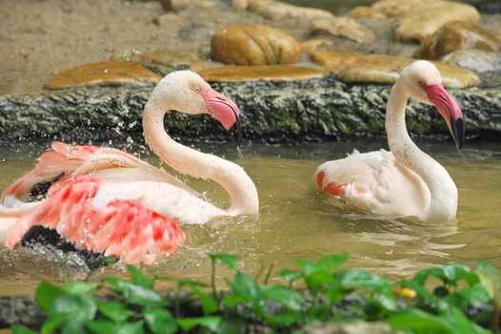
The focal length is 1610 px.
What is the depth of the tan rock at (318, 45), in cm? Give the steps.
Edge pixels: (301, 47), (332, 41)
Physical size ≈ 31.7 cm
Apparent size = √((332 − 301)² + (47 − 41)²) = 32 px
Distance = focal length × physical size ÷ apparent size = 1610 × 31.7 ÷ 32 = 1594.9 cm
